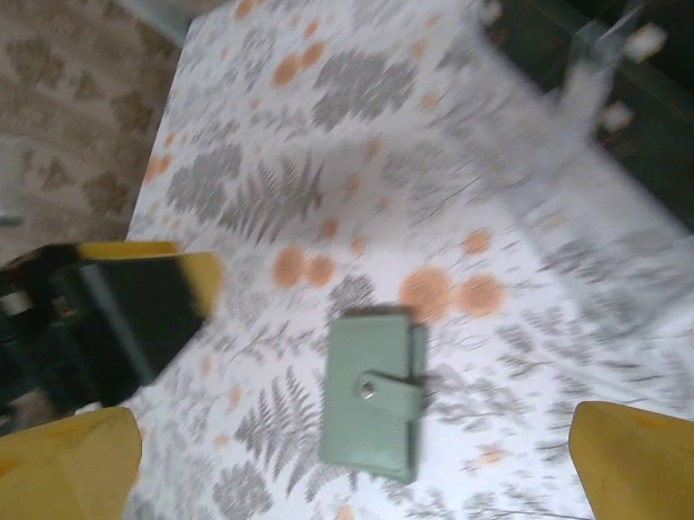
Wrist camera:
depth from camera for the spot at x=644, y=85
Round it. 17 centimeters.
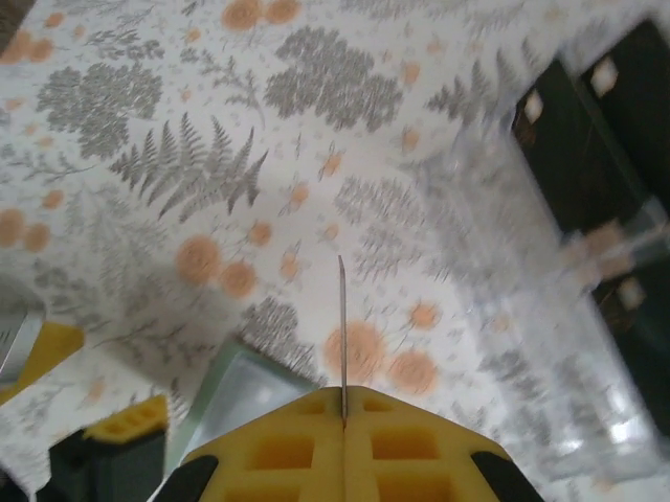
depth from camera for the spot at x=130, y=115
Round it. 39 centimeters.
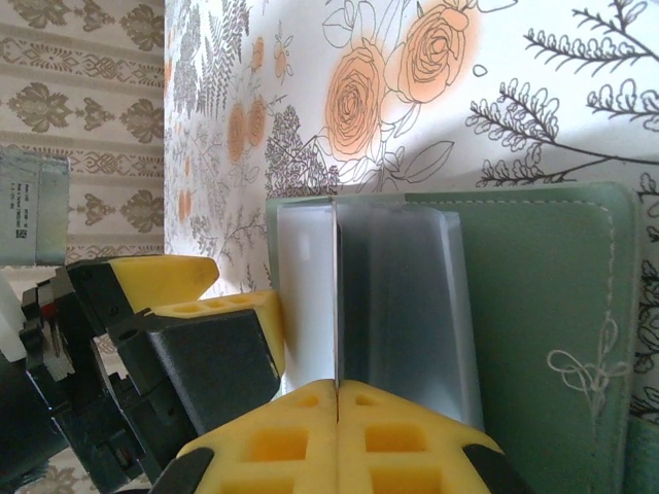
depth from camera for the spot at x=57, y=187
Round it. 15 centimeters.
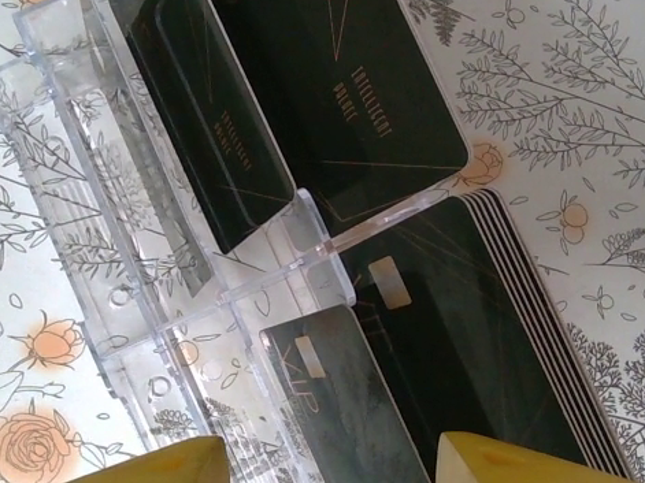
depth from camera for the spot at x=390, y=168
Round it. 11 centimeters.
